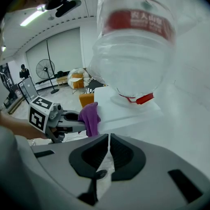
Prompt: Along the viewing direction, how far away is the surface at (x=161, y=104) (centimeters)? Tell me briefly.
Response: Seen from the camera, the surface at (x=161, y=104) lies at a depth of 24.0 cm.

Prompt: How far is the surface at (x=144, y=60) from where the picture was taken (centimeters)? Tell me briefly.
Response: In camera coordinates, the surface at (x=144, y=60) has a depth of 9.4 cm.

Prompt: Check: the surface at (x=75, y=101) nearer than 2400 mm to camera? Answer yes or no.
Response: yes

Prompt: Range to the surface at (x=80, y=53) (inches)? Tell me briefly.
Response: In this image, the depth of the surface at (x=80, y=53) is roughly 88.5 in.

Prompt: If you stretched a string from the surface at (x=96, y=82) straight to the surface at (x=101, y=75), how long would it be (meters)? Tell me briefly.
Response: As the crow flies, the surface at (x=96, y=82) to the surface at (x=101, y=75) is 1.620 m.

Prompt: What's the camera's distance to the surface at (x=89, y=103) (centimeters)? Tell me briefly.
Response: Seen from the camera, the surface at (x=89, y=103) lies at a depth of 99.0 cm.

